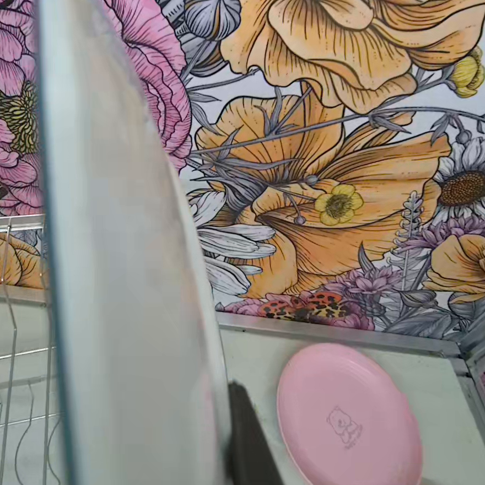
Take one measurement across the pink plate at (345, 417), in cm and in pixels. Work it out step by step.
True size ≈ 19.2 cm
Opposite edges: (279, 424), (417, 424)
Apparent size = 417 - 279 = 138 px
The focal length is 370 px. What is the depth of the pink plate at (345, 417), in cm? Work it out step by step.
Depth = focal length · true size / apparent size = 370 · 19.2 / 138 = 51.5 cm
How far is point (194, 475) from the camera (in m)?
0.064
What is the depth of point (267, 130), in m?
0.406
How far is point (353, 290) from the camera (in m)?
0.580
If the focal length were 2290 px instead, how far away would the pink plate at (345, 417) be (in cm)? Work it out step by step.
Depth = focal length · true size / apparent size = 2290 · 19.2 / 138 = 318.6 cm
